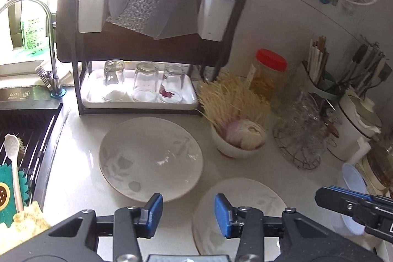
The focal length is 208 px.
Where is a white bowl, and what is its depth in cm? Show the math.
Position in the image: (232, 150)
Edge pixels: (212, 137), (254, 154)
Size in the image = sqrt((254 - 212)^2 + (154 - 137)^2) = 45 px
True size ≈ 8.9 cm
Distance = focal length * true size / size in the image = 208 * 8.9 / 45 = 41.1 cm
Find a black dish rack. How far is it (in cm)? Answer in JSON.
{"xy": [76, 80], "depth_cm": 34.7}
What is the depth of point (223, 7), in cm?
30.6
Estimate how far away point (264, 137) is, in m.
0.379
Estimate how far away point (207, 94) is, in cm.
39.2
